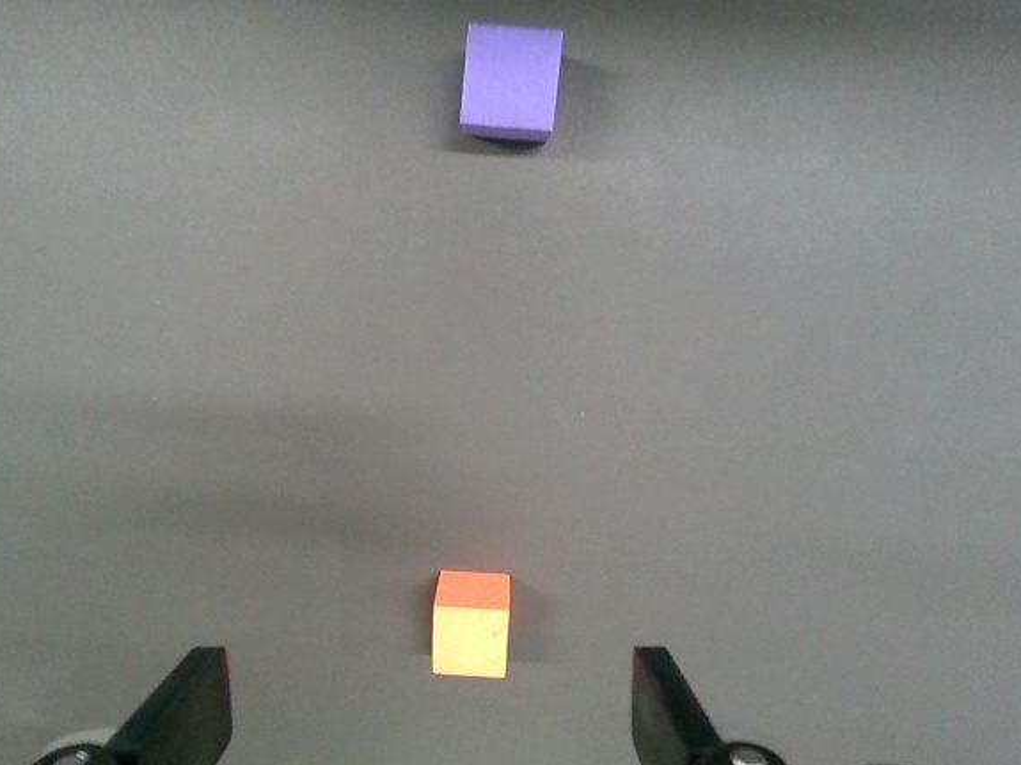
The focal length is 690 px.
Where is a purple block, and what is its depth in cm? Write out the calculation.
Pixel: (512, 78)
Opposite edges: (463, 78), (557, 86)
Span in the image = sqrt((557 - 463)^2 + (86 - 78)^2) = 94 px
True span: about 6.1 cm
Depth = focal length * true span / span in the image = 690 * 6.1 / 94 = 44.8 cm
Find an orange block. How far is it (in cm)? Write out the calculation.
Pixel: (471, 599)
Opposite edges: (468, 674), (473, 571)
Span in the image = sqrt((473 - 468)^2 + (674 - 571)^2) = 103 px
True span: about 8.4 cm
Depth = focal length * true span / span in the image = 690 * 8.4 / 103 = 56.3 cm
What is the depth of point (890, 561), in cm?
57.2
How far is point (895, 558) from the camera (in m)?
0.571
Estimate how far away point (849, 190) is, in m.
0.498
